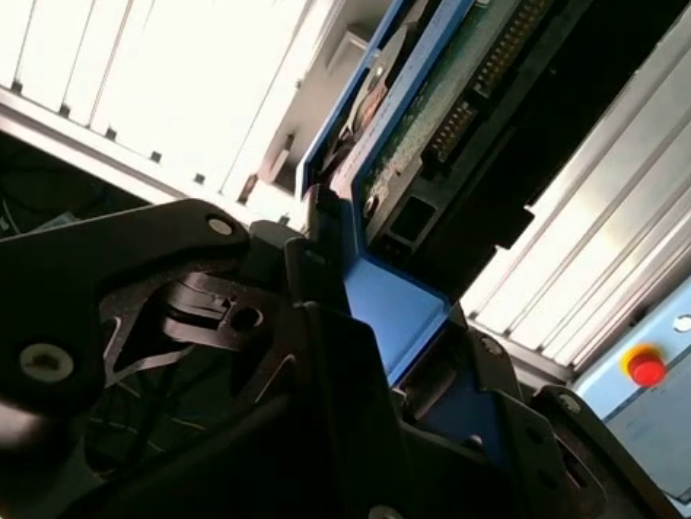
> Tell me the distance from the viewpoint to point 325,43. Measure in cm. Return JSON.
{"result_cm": 43.2}
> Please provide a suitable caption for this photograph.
A black robotic gripper is positioned at a blue-framed piece of electronic equipment, with bright ridged panels in the background.
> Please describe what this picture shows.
The picture shows a black mechanical gripper in the foreground at a blue-framed electronic device with exposed connectors, with brightly lit ridged panels behind it and a red button with a yellow base at the right.
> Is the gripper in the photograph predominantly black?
Yes, the gripper is predominantly black.
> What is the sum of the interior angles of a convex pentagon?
The interior angles of a convex pentagon sum to 540 degrees.
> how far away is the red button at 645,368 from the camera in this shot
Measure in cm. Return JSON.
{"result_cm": 50.9}
